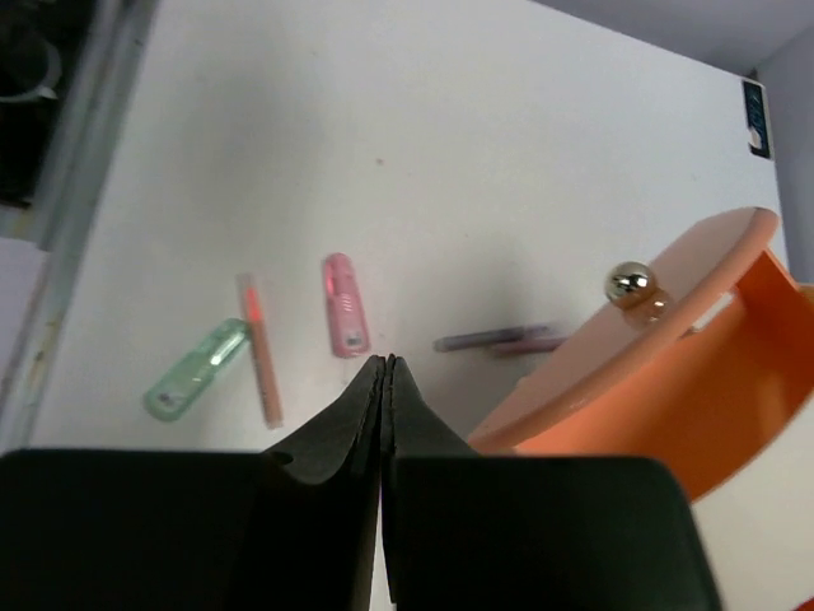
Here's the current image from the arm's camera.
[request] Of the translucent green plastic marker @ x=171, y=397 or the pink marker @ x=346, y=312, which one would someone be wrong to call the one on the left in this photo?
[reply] the pink marker
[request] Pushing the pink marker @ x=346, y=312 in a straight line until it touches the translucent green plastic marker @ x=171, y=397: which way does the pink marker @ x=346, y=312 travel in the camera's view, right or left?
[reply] left
